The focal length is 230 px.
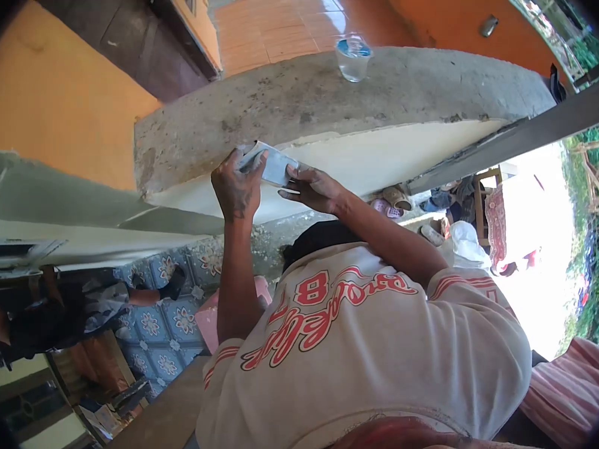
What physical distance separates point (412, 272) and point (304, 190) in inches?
10.72

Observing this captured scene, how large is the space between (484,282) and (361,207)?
10.52 inches

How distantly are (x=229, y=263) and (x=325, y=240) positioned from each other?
0.215m

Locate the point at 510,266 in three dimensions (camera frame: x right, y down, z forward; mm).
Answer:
(1575, 307, 1151)

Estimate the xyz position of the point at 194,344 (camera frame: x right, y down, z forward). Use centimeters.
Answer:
(-85.5, 97.5, 155.4)

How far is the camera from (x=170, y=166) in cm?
41.9

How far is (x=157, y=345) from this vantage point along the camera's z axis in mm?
1594

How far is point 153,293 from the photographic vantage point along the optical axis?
1575mm

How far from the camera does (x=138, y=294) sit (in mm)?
1604

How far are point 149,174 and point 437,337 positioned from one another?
22.66 inches

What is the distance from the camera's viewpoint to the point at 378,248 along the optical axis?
426 millimetres

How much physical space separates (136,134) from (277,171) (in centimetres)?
38.2

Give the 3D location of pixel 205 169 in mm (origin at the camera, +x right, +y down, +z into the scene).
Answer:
(-183, -107, 413)

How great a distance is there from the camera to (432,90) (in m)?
0.391

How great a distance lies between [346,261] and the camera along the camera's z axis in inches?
15.39

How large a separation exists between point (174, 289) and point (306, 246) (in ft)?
5.019

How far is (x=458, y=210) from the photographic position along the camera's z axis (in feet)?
4.597

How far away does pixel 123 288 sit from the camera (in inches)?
42.40
